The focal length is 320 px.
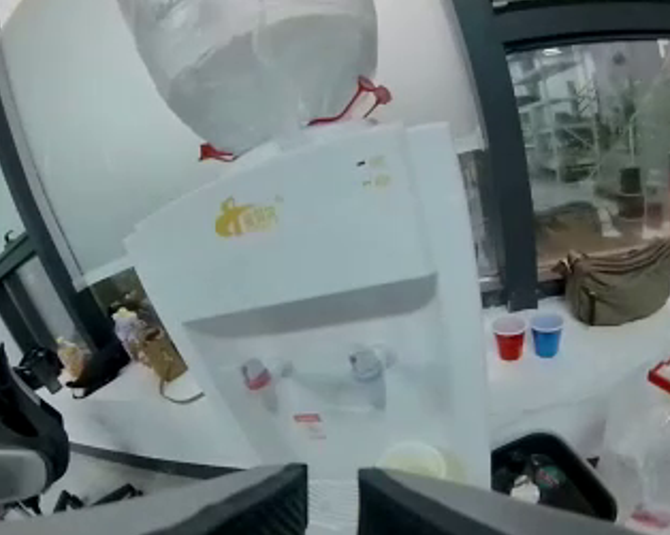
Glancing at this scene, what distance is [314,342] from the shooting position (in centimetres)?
30.9

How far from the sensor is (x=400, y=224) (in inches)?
8.44

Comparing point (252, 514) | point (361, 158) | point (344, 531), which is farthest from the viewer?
point (344, 531)

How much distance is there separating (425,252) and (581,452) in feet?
2.434

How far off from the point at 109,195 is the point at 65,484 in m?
1.370

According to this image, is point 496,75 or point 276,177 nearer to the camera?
point 276,177

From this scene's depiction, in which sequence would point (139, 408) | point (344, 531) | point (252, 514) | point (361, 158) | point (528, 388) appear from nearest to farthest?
point (252, 514) → point (361, 158) → point (344, 531) → point (528, 388) → point (139, 408)

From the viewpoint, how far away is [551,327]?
575 mm

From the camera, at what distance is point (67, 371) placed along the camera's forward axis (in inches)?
49.27

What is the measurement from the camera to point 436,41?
0.655 m

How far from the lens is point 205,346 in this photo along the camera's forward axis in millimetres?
319

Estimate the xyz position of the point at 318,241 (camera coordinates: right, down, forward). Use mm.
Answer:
(-11, -18, 231)

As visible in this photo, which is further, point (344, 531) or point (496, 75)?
point (496, 75)

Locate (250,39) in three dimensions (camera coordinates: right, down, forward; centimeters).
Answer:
(-6.4, -18.3, 22.8)

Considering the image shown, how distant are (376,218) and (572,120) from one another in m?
0.800

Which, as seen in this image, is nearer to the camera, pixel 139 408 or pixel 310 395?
pixel 310 395

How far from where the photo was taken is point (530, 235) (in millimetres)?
699

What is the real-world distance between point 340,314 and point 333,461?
0.724 ft

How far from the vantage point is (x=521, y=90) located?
67.1 cm

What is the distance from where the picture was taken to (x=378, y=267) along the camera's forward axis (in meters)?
0.228

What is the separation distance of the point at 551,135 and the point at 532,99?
0.101 metres

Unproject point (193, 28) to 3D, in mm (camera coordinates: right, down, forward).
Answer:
(-117, -206, 233)

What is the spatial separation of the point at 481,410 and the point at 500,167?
59.0 centimetres
